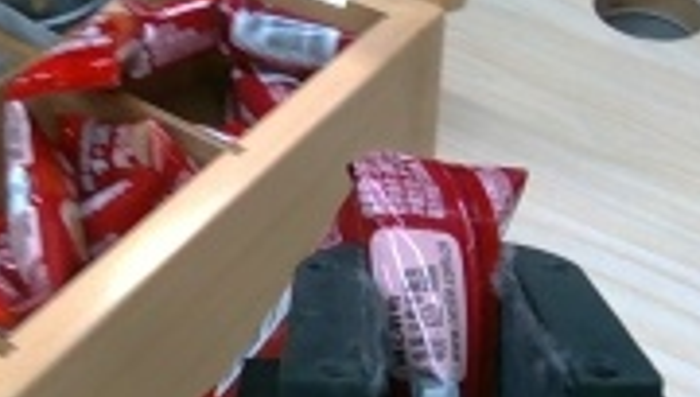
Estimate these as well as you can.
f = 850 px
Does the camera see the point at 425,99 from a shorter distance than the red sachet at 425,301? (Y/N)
N.
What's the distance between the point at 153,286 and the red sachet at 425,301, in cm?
Roughly 9.9cm.
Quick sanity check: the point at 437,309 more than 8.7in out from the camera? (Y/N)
N.
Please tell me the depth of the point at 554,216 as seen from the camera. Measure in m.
Depth: 0.288m.
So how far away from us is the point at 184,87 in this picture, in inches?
I'd estimate 10.2in.
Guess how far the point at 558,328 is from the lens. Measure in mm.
Maybe 81mm.
